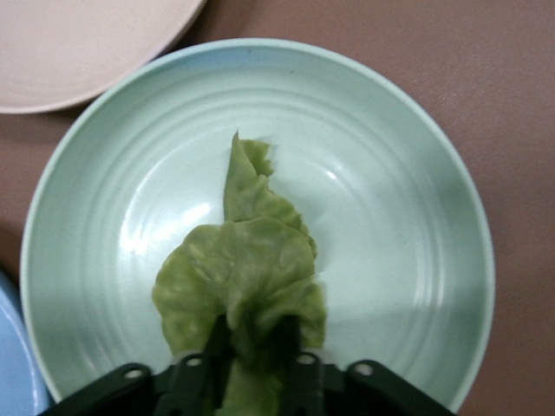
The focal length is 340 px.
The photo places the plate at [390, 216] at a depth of 5.9 in.
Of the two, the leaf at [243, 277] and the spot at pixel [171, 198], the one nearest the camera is the leaf at [243, 277].
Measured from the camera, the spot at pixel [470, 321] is 5.2 in away.
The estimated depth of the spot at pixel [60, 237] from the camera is 5.9 in.
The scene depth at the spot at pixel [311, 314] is 5.5 in.
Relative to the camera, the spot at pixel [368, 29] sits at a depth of 6.3 in.
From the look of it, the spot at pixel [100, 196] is 6.2 in from the camera.
